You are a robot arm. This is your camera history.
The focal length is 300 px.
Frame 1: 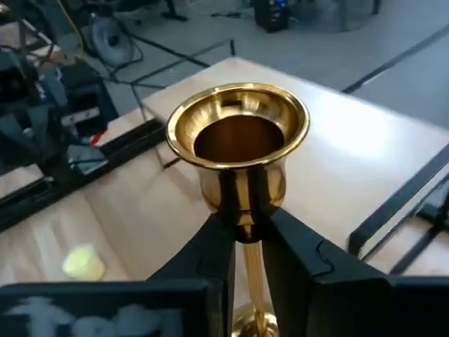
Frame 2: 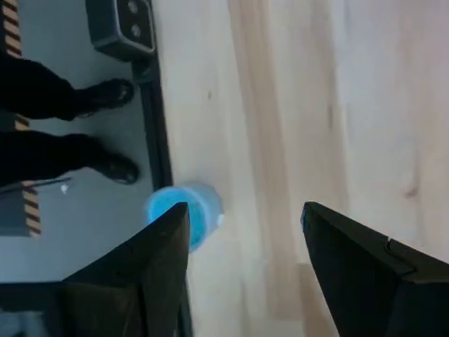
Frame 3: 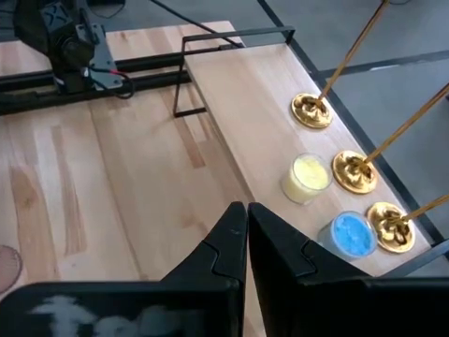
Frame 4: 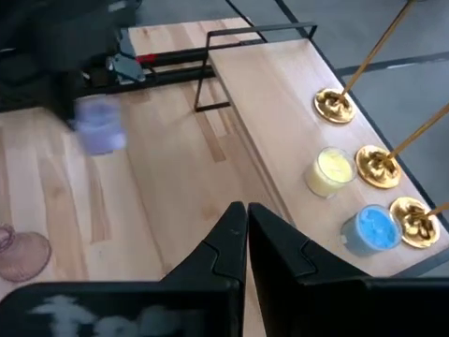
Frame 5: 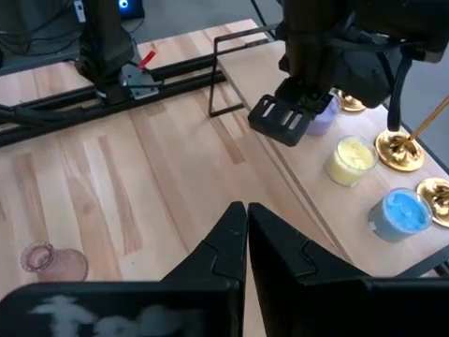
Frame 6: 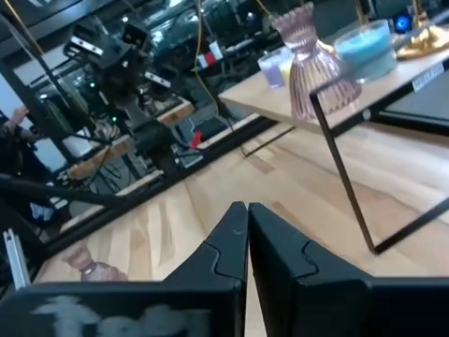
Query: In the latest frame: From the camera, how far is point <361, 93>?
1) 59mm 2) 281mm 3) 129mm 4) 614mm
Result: 2)
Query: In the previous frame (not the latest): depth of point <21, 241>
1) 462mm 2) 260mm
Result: 1)
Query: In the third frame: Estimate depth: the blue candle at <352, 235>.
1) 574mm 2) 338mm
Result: 2)
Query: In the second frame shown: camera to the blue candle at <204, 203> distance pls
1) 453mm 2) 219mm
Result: 2)
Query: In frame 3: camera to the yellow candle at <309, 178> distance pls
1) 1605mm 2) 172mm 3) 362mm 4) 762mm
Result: 3)
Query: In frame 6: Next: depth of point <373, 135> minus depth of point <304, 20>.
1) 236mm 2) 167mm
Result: 1)
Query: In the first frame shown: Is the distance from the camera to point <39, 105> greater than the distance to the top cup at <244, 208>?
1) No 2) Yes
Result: 2)
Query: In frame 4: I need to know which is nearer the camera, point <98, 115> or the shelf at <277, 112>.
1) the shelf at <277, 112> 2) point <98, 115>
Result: 2)
